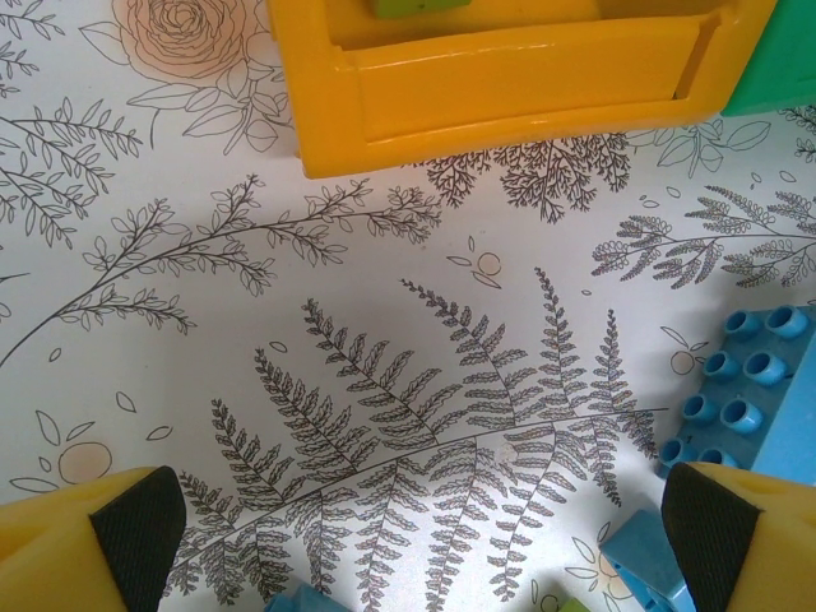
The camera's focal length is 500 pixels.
Up/down (gripper camera) from the tool axis to the orange bin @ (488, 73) ... Up.
the blue lego @ (639, 551) height off gripper centerline, wrist view ... Down by 2 inches.
the blue lego @ (639, 551) distance to camera ... 6 inches.
camera depth of the orange bin ... 5 inches.
